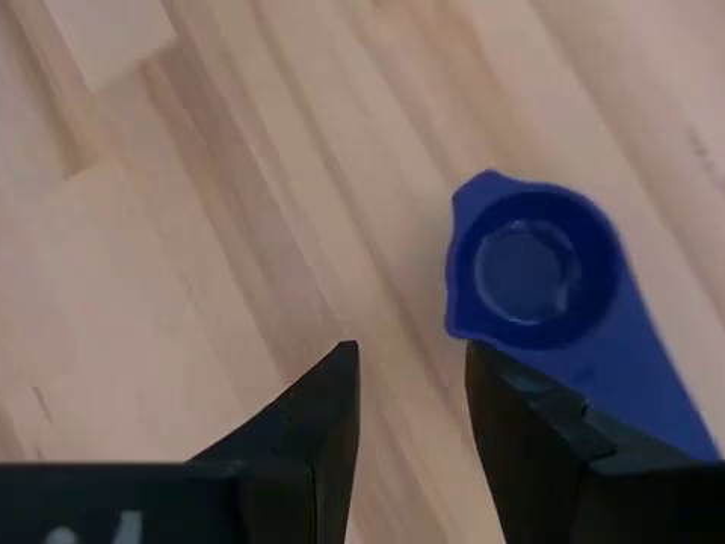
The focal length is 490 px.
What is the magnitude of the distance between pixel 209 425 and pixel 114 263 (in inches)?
2.85

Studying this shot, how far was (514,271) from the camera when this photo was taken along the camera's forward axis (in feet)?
0.52

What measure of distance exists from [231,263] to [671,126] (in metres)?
0.16

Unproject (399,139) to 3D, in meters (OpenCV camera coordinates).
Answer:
(0.013, -0.048, 0.177)

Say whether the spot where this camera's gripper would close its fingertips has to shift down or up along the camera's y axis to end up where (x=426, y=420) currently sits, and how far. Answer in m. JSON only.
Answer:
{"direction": "down", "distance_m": 0.034}

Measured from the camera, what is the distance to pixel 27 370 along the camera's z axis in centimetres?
19.4

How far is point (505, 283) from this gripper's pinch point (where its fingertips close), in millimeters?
63

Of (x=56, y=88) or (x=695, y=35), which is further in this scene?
(x=56, y=88)

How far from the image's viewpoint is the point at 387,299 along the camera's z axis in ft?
0.58

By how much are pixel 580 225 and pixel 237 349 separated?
4.97 inches

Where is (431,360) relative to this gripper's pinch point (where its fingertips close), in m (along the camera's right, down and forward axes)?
(0.011, 0.012, 0.064)

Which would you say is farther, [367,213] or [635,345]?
[367,213]

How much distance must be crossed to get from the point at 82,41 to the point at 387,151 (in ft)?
0.43

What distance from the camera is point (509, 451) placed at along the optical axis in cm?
8.1

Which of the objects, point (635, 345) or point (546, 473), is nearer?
point (546, 473)

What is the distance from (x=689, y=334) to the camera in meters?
0.16

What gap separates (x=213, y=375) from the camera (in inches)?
7.24

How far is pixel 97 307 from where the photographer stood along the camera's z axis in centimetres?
19.1

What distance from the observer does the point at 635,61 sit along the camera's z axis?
167mm

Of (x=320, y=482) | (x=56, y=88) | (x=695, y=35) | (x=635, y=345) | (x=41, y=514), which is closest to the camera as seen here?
(x=41, y=514)

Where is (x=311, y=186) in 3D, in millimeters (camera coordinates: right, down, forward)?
(-18, -31, 181)

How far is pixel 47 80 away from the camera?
19.7cm

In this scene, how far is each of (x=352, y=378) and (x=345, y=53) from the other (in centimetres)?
13.7

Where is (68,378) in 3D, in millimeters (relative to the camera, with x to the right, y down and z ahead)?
(-115, 42, 192)

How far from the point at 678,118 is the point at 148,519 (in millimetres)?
192

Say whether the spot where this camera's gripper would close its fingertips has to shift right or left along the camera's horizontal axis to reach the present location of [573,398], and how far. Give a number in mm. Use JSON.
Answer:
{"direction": "right", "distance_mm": 20}

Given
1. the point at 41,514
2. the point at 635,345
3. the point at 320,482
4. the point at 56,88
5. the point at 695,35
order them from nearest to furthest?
the point at 41,514 < the point at 320,482 < the point at 635,345 < the point at 695,35 < the point at 56,88
